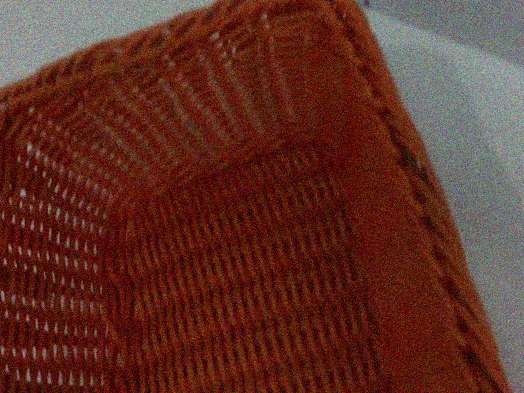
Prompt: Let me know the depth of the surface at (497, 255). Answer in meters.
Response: 0.314

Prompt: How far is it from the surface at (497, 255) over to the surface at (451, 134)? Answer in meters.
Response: 0.074

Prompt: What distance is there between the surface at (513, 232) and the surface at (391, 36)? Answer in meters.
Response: 0.146

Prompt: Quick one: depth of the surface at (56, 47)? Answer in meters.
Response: 0.504

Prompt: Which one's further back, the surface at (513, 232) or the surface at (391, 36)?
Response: surface at (391, 36)

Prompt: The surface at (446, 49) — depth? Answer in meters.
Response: 0.372

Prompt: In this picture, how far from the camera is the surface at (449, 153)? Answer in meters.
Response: 0.346

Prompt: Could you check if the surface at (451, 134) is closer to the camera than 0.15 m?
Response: No.

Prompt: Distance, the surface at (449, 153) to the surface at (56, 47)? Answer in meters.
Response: 0.314

